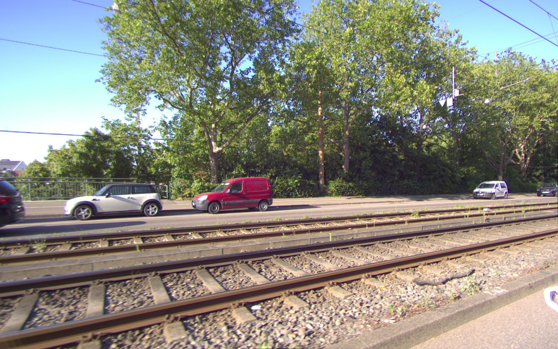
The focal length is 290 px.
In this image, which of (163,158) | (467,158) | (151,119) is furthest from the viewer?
(467,158)

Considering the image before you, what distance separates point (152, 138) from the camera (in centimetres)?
1838

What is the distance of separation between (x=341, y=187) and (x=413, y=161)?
10.5 metres

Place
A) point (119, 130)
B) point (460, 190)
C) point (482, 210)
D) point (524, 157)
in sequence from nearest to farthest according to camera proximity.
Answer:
point (482, 210), point (119, 130), point (460, 190), point (524, 157)

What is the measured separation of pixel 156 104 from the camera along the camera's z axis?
20.3 metres

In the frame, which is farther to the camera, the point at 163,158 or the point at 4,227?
the point at 163,158

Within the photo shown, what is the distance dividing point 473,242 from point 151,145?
20768mm

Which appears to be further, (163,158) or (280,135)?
(280,135)

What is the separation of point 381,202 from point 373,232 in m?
13.8

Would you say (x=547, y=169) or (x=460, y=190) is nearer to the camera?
(x=460, y=190)

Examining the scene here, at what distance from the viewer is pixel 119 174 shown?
1977 cm

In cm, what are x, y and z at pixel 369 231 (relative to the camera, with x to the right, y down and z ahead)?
(227, 135, 734)

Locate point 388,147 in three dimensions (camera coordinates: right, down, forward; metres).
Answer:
(10.91, -2.80, 29.17)

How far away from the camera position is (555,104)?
123ft

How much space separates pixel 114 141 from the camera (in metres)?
22.4

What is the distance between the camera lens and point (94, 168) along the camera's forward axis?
19.0 meters

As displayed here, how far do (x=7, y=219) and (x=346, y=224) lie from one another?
9178mm

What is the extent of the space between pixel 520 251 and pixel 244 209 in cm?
1165

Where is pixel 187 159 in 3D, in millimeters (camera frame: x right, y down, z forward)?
(-6404, -1137, 19561)

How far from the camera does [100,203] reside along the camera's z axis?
11.6 metres

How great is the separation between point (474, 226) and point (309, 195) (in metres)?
16.0

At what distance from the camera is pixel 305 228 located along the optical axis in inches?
291

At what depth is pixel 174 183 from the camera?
19544 millimetres
